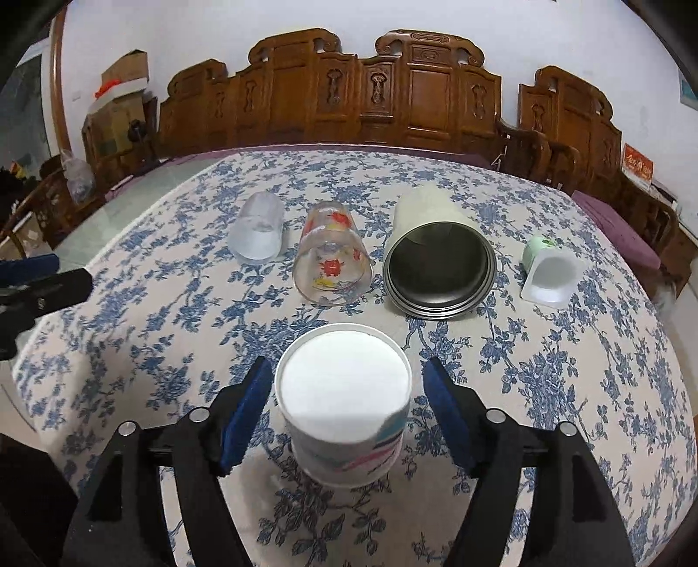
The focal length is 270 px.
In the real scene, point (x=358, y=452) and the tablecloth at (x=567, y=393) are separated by 20.1 cm, point to point.
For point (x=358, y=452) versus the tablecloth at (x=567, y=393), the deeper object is the tablecloth at (x=567, y=393).
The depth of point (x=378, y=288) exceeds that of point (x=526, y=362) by 6.9 cm.
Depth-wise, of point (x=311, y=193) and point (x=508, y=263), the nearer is point (x=508, y=263).
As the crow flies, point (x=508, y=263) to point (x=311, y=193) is 31.9 cm.
